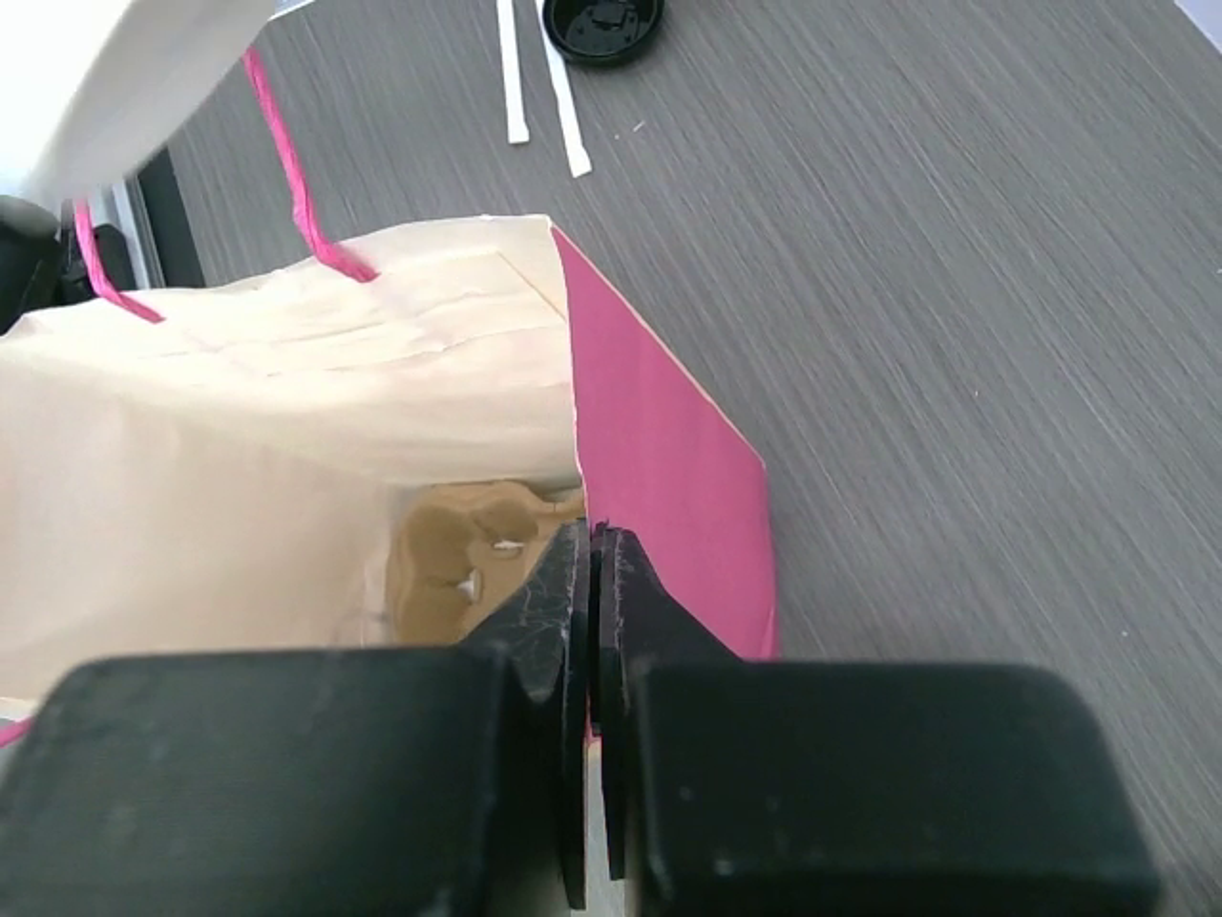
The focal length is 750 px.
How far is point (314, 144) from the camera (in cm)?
56.4
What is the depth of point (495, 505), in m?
0.393
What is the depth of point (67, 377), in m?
0.245
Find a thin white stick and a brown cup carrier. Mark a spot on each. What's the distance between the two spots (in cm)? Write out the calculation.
Thin white stick: pixel (510, 71), depth ≈ 55.9 cm
Brown cup carrier: pixel (468, 545), depth ≈ 40.6 cm
Gap in the image plane ≈ 33.8 cm
Depth gap = 55.9 - 40.6 = 15.3 cm
Straight-line distance = √(gap in the image plane² + depth gap²) = √(33.8² + 15.3²) = 37.1 cm
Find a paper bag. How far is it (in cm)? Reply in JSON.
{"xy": [214, 469], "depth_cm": 29.9}
